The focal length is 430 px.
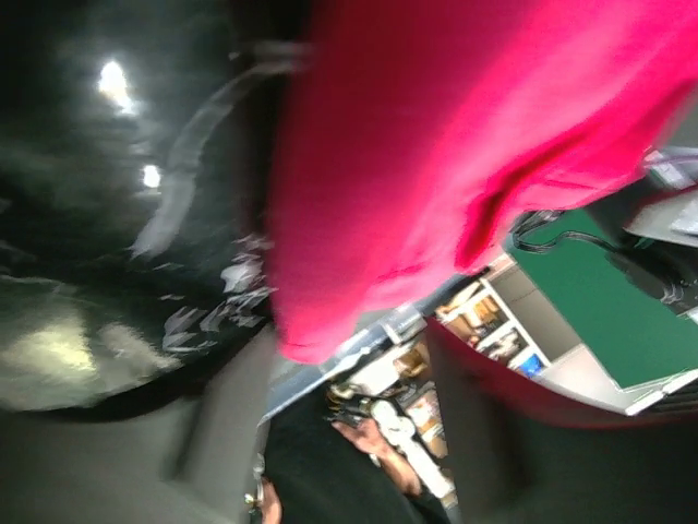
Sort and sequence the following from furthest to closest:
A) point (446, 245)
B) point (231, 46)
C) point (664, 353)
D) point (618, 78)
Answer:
point (664, 353)
point (446, 245)
point (618, 78)
point (231, 46)

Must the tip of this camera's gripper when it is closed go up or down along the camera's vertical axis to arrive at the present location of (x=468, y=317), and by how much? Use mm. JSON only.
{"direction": "down", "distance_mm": 425}

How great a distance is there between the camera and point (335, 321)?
0.427 ft

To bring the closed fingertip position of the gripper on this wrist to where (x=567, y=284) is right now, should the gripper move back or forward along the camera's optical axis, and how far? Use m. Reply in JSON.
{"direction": "forward", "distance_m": 0.571}

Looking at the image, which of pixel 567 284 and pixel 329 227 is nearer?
pixel 329 227

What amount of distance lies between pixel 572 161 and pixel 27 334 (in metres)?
0.145

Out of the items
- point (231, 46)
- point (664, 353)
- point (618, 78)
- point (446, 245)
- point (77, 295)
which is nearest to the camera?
point (231, 46)

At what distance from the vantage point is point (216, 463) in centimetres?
8.5

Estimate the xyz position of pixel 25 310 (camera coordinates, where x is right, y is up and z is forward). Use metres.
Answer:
(-0.047, -0.006, 0.061)

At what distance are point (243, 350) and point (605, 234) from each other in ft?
1.321

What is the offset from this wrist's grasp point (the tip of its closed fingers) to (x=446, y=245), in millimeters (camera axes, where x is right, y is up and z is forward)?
(37, 27, 5)

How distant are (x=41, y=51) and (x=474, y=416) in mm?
79

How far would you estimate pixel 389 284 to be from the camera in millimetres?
147

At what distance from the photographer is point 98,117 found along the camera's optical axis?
0.041m

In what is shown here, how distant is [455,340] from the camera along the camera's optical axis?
4.45 inches

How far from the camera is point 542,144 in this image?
116 mm

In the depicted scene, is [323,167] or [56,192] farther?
[323,167]

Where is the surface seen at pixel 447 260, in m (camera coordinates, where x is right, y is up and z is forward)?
(0.038, 0.002, 0.165)

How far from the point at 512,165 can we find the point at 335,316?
0.068 m

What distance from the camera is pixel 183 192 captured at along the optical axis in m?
0.059

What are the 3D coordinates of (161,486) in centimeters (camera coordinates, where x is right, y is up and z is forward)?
(-2.8, -3.3, 6.3)

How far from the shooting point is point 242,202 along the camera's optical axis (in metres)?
0.071

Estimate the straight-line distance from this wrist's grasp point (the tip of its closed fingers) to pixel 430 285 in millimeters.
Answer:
42

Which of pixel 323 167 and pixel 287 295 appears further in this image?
pixel 287 295

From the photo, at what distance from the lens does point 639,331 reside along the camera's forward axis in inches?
25.75

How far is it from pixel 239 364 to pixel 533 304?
394.1cm

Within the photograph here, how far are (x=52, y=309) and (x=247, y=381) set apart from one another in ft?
0.169
